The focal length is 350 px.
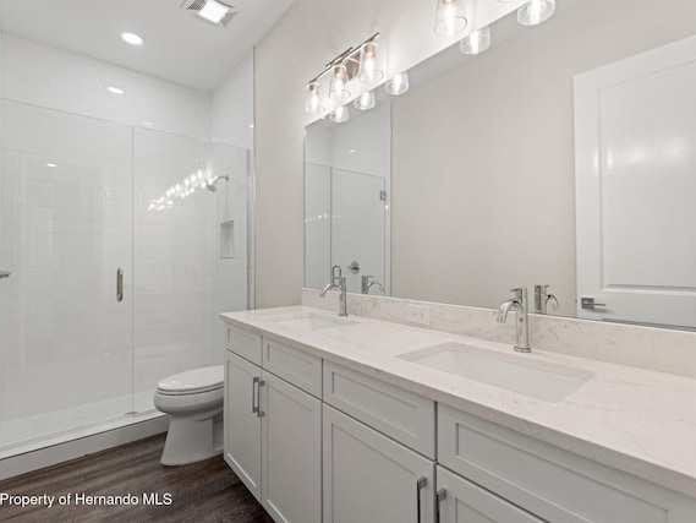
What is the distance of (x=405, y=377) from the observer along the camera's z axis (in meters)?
0.86

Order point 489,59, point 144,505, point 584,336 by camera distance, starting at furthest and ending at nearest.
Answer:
point 144,505
point 489,59
point 584,336

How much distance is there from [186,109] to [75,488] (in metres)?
2.97

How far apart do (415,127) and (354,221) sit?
569mm

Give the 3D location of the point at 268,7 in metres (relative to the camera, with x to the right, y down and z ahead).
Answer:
(-0.54, -1.70, 2.34)

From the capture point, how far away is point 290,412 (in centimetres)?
131

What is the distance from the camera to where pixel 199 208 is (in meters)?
2.98

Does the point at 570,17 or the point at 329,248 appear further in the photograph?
the point at 329,248

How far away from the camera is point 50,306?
7.94 ft

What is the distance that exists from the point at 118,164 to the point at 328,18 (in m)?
1.90

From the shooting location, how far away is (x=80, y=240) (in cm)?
252

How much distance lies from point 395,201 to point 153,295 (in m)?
2.22

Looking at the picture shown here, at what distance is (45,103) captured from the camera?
2543mm

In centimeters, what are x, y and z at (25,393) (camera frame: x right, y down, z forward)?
(-217, 89, 231)

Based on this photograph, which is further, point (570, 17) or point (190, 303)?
point (190, 303)

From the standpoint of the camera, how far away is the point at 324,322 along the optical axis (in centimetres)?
183

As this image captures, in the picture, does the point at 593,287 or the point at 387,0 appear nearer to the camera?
the point at 593,287

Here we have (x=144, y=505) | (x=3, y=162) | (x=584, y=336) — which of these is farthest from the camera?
(x=3, y=162)

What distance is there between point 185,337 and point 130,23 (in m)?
2.36

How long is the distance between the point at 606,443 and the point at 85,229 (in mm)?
3114

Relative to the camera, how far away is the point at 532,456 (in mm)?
648

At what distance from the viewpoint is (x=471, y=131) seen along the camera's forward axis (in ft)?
4.41

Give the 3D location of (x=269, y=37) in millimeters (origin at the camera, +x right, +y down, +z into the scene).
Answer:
(-572, -1626, 2538)
